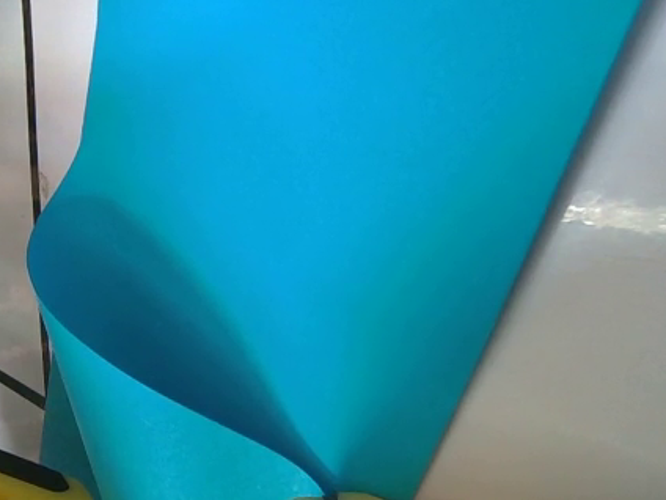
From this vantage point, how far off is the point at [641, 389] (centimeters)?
6.5cm
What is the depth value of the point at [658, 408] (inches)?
2.5in
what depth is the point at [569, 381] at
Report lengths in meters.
0.070m
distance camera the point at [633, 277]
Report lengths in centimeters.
6.5cm
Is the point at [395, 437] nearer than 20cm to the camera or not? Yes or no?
yes
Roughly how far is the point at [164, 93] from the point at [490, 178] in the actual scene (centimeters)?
6.1cm
